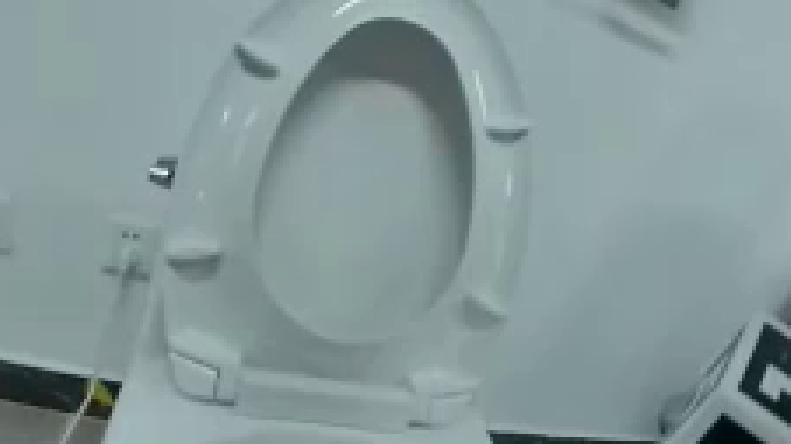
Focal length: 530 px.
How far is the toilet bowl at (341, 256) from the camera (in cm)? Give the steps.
Physical size ≈ 35.0 cm
Edge pixels: (155, 277), (511, 285)
Size in pixels = √((511 − 155)² + (285 − 277)²) = 356 px
Distance from the camera = focal length × physical size / size in pixels = 530 × 35.0 / 356 = 52.1 cm
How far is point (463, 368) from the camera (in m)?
0.559
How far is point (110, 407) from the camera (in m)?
0.875
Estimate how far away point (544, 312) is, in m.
1.043
